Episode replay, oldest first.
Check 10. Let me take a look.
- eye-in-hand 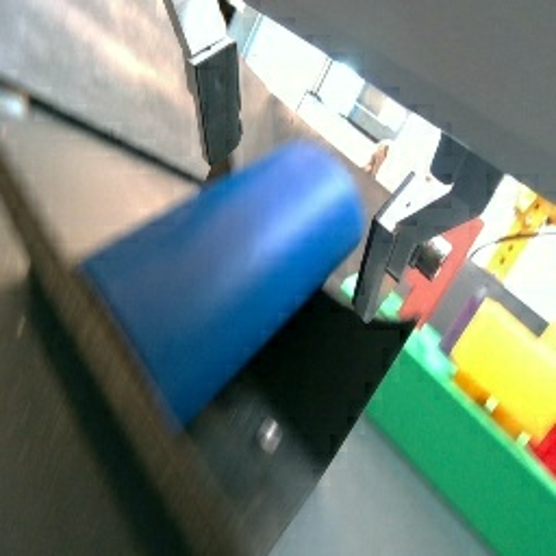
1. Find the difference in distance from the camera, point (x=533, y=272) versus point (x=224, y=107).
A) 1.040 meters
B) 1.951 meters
B) 1.951 meters
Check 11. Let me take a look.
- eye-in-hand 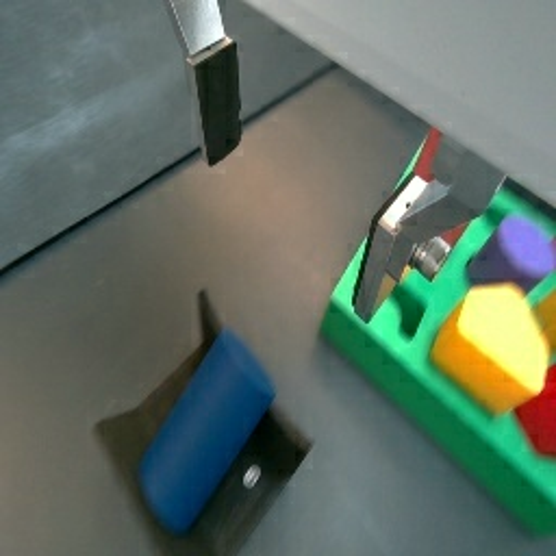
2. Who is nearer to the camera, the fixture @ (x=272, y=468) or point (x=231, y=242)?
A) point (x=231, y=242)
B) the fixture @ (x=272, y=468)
B) the fixture @ (x=272, y=468)
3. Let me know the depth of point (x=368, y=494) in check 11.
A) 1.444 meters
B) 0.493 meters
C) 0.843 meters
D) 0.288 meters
D) 0.288 meters
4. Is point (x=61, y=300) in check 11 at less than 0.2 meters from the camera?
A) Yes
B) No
B) No
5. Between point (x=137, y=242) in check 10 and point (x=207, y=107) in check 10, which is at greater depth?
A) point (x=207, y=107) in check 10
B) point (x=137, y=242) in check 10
A) point (x=207, y=107) in check 10
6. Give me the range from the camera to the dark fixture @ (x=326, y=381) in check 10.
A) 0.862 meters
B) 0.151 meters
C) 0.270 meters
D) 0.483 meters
B) 0.151 meters
